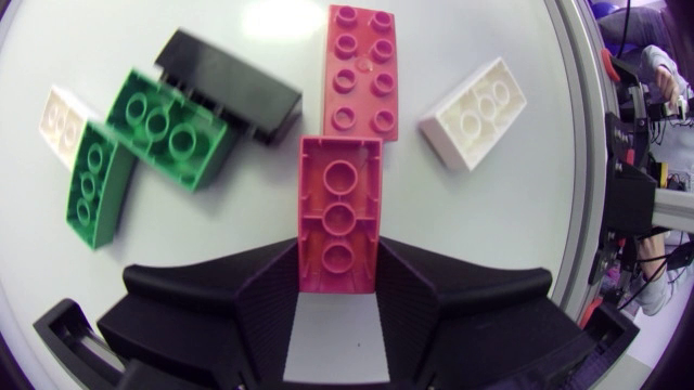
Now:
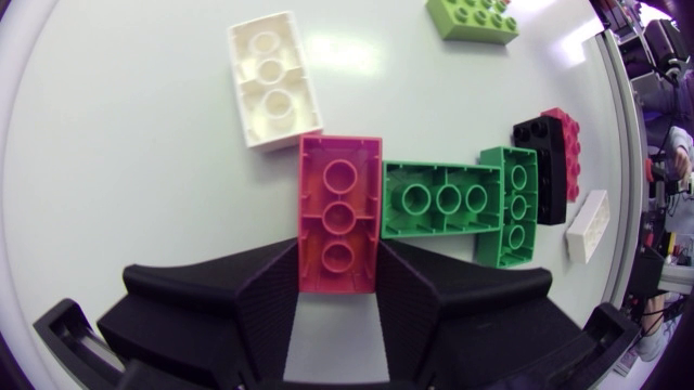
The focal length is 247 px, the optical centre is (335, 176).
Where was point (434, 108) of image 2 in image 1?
[165, 24]
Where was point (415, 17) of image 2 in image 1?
out of view
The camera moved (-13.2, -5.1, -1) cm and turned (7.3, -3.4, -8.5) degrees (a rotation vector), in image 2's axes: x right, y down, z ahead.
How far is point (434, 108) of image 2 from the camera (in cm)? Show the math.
Same point in image 1: (165, 24)
Lens distortion: too large to triangulate
Estimated depth ~ 12.2 cm
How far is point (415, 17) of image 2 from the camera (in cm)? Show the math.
Same point in image 1: out of view, so can't triangulate
Estimated depth ~ 12.5 cm
